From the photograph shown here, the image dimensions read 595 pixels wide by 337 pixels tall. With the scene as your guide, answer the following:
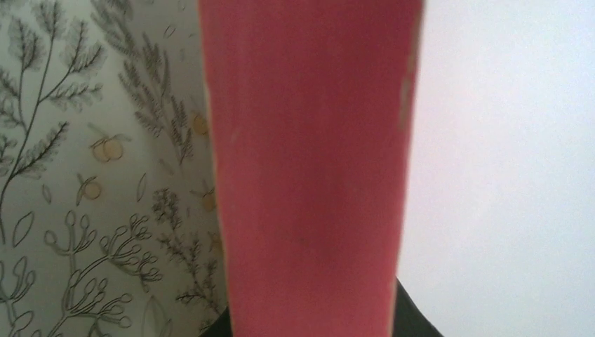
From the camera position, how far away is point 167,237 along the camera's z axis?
0.152 meters

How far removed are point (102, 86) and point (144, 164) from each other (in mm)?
38

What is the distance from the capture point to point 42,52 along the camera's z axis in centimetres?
11.0

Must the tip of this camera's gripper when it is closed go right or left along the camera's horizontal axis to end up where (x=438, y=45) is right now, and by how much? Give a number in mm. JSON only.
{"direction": "right", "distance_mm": 186}

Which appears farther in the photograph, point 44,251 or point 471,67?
point 471,67

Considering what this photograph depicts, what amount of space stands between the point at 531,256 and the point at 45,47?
24.27 inches

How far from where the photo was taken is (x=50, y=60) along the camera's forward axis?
0.367ft

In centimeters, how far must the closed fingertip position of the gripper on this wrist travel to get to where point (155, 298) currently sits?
8.8

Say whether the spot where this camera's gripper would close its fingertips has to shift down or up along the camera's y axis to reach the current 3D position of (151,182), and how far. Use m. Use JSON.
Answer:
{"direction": "up", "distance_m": 0.028}

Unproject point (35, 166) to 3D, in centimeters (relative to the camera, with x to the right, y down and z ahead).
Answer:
(-9.2, -0.2, 10.4)

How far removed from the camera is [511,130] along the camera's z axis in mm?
411

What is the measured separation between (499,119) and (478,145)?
0.044 metres

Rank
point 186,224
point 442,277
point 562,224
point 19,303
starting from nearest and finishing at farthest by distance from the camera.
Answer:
point 19,303
point 186,224
point 562,224
point 442,277

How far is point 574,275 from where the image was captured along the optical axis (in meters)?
0.463

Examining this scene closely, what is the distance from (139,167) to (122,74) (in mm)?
44

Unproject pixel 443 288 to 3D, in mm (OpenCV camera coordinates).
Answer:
(270, 217, 556)

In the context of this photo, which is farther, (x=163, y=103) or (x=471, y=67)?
(x=471, y=67)

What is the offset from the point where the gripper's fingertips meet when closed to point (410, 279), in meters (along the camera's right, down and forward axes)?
(0.211, 0.172, 0.478)

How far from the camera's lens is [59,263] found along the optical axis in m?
0.107

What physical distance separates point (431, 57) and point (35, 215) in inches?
17.49

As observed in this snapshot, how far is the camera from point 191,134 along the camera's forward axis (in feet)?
0.578

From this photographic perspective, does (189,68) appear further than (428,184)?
No

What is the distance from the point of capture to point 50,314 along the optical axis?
10.3cm

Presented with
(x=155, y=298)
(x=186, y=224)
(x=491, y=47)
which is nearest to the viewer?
(x=155, y=298)

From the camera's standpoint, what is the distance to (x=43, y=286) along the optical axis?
10.2 cm

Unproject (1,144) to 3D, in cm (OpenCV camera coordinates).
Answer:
(-9.6, -0.8, 9.6)
